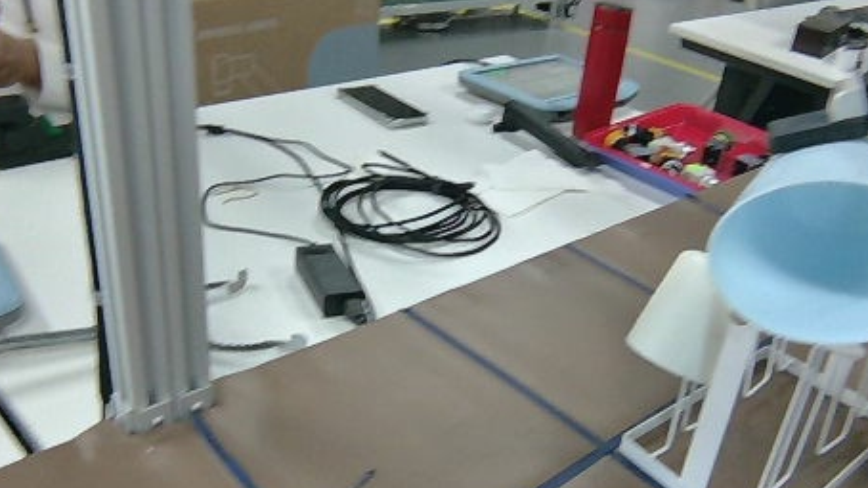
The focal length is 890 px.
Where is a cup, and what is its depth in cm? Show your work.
Pixel: (832, 251)
Edge pixels: (806, 150), (854, 343)
Apparent span = √((854 - 806)² + (343 - 150)²) = 199 px
True span ≈ 8.7 cm
Distance from the camera = focal length · true span / apparent span = 890 · 8.7 / 199 = 38.9 cm
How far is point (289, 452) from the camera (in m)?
0.644
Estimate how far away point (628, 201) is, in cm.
127.3
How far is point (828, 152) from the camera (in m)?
0.388
